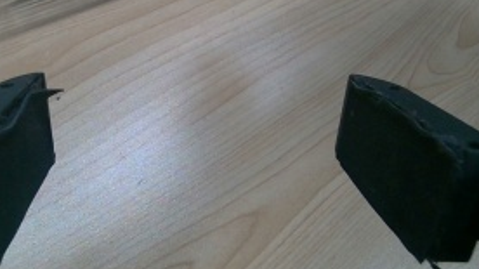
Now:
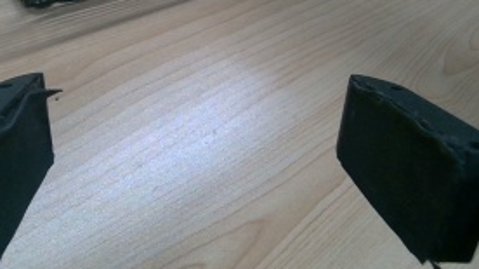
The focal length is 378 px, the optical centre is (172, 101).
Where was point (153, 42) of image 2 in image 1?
[139, 23]
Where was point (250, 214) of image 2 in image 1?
[244, 206]
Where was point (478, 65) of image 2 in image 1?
out of view
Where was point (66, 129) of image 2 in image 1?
hidden
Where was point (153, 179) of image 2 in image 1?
[138, 171]
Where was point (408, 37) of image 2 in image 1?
[419, 8]
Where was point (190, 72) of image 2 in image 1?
[178, 53]
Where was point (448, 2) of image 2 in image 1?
out of view
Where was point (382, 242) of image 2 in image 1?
[388, 232]
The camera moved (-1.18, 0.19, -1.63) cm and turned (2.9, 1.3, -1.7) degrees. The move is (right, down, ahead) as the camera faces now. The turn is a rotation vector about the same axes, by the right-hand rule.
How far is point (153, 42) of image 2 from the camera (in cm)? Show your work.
Same point in image 1: (139, 23)
Lens distortion: small
Without the rotation = (139, 23) rotated by (-2.9, -1.3, 1.7) degrees = (133, 42)
Disparity in x = 133 - 153 = -20 px
Pixels from centre = 133 - 172 = -39 px
Depth = (focal length · move right - pixels from centre · move ahead) / disparity = (378 · (-1.18) - (-39) · (-1.63)) / (-20) = (-446.04 - 63.57) / (-20) = -509.61 / (-20) = 25.5 cm
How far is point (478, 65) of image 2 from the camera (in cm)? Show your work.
Same point in image 1: out of view, so can't triangulate
Estimated depth ≈ 30.5 cm
